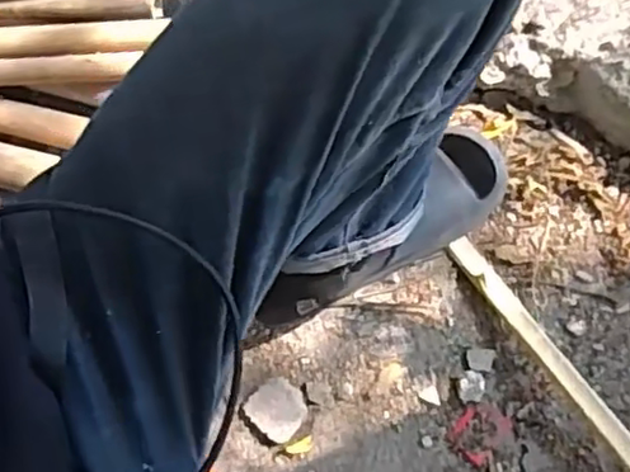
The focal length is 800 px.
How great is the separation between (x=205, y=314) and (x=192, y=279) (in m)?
0.024

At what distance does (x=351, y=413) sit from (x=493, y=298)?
18.9 centimetres

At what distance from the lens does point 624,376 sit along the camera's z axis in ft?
2.681

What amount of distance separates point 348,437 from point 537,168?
0.346 metres

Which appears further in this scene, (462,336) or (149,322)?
(462,336)

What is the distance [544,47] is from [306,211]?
455 millimetres

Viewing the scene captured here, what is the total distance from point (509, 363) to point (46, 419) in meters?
0.497

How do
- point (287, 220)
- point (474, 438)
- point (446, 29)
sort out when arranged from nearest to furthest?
point (446, 29), point (287, 220), point (474, 438)

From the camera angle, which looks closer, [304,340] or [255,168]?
[255,168]

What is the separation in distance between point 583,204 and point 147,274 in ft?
1.731

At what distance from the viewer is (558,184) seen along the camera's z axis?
0.849m

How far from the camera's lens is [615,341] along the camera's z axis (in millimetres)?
824

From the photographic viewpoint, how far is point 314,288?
74.8cm

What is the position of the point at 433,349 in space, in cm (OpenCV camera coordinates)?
(12.3, 11.8, 83.5)

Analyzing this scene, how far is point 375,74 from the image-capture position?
0.410 metres

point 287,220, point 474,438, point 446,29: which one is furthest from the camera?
point 474,438

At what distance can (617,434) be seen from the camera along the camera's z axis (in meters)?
0.741

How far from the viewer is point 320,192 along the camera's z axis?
0.466 meters

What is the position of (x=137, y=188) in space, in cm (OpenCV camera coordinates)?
(-10.4, -2.8, 46.5)

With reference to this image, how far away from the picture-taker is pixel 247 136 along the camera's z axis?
42.8cm

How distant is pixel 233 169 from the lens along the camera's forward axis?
0.437 metres

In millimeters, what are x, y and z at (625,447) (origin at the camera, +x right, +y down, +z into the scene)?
(281, 192, 737)

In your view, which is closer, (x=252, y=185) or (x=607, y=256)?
(x=252, y=185)
